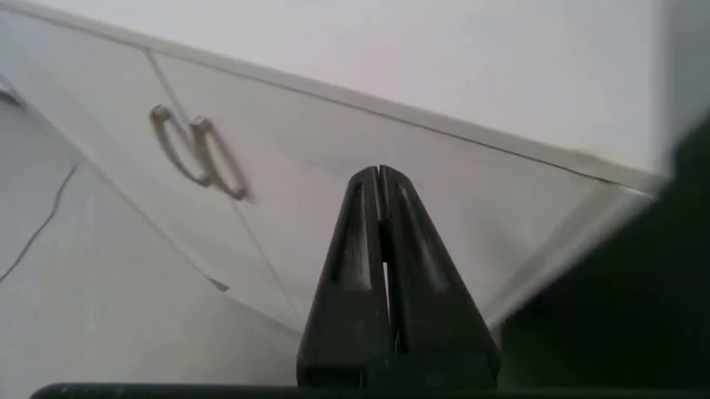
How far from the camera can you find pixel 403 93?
0.717ft

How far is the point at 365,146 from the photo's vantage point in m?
0.259

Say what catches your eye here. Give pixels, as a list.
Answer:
- door [477, 194]
- handles [203, 152]

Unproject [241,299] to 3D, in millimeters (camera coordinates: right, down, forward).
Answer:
(-288, 270, 942)

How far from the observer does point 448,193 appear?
10.27 inches

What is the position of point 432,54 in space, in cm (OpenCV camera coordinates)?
(5.3, -9.4, 24.1)

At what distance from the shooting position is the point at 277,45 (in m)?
0.256

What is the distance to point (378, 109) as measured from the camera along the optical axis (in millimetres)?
224

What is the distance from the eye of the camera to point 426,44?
0.813ft

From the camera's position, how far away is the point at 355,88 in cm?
22.3

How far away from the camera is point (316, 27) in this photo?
0.882 ft
